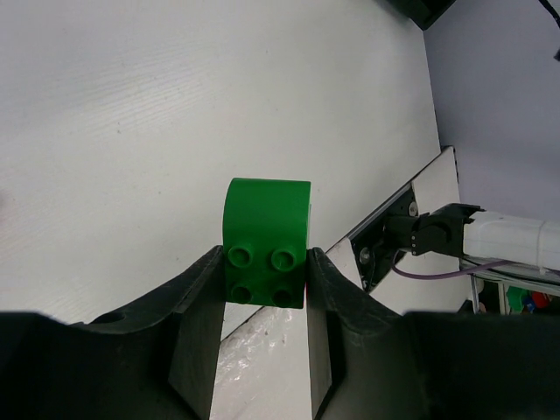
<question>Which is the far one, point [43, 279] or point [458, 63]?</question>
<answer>point [458, 63]</answer>
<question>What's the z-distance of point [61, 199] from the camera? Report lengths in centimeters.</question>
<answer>28.7</answer>
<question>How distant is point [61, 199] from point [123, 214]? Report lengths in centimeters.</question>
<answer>5.3</answer>
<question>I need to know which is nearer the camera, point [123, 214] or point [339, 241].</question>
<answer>point [123, 214]</answer>
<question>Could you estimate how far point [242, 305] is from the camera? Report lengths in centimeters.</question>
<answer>42.3</answer>
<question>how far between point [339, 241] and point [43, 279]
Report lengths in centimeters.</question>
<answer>38.6</answer>
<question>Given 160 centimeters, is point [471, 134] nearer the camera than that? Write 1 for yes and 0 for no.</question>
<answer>1</answer>
